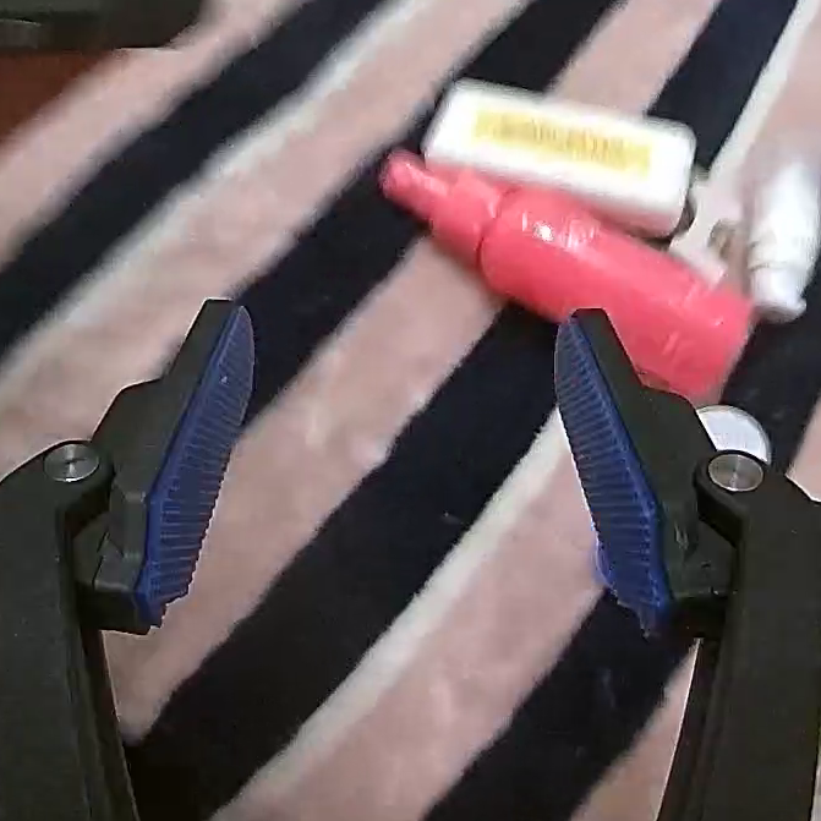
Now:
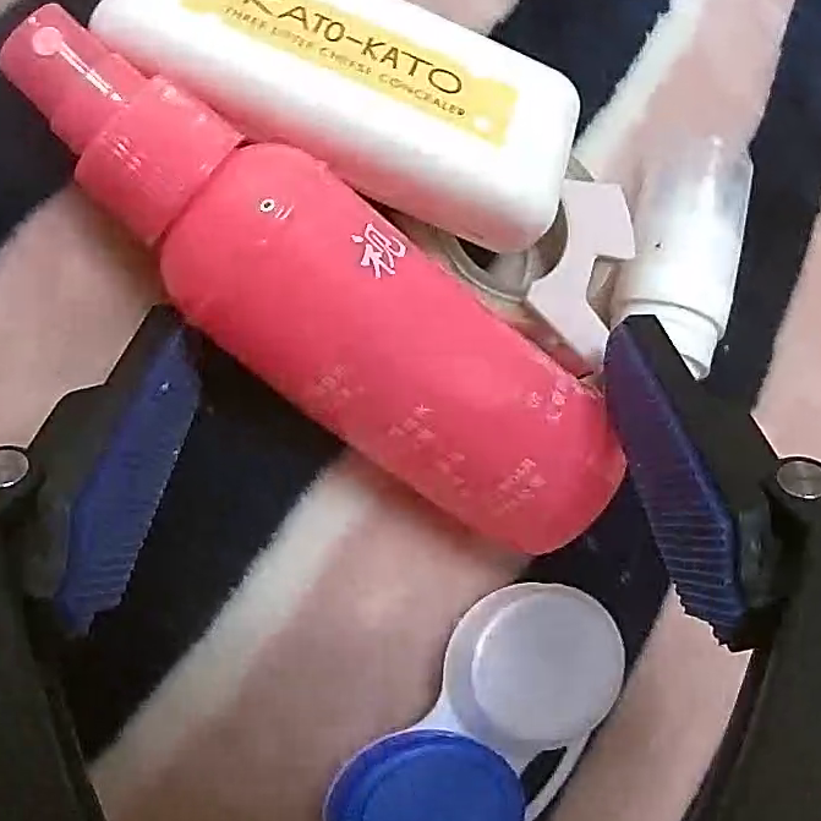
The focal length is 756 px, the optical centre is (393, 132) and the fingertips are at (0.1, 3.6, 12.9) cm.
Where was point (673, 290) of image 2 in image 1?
[772, 249]
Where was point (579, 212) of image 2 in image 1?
[703, 205]
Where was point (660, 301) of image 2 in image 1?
[762, 257]
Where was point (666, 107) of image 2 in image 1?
[772, 126]
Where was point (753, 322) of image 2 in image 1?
out of view
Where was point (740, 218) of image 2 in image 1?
out of view
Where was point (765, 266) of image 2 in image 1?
out of view
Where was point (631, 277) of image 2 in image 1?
[743, 240]
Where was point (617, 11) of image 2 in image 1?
[730, 74]
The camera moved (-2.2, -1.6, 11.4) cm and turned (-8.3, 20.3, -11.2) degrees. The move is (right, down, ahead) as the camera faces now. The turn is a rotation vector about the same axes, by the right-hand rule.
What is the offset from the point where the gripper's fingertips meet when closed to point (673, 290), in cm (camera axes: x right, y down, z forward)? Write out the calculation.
Same point in image 1: (772, 249)
Lens distortion: too large to triangulate
Estimated depth ≈ 13.5 cm
Right of the camera ≈ 5.3 cm
Down from the camera ≈ 3.0 cm
Offset = (right, down, depth) − fingertips = (5.3, 3.0, 13.5) − (0.1, 3.6, 12.9) = (5.2, -0.6, 0.6) cm
Between the fingers? no
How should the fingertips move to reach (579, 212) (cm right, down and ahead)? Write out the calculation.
Same point in image 1: (703, 205)
Lens distortion: too large to triangulate
Estimated depth ≈ 13.6 cm
Right of the camera = (x − centre x) × depth ÷ focal length = (579 − 393) × 13.6 ÷ 756 = 3.3 cm
Down from the camera = (y − centre y) × depth ÷ focal length = (212 − 132) × 13.6 ÷ 756 = 1.4 cm
Offset = (right, down, depth) − fingertips = (3.3, 1.4, 13.6) − (0.1, 3.6, 12.9) = (3.2, -2.2, 0.7) cm
Between the fingers? no
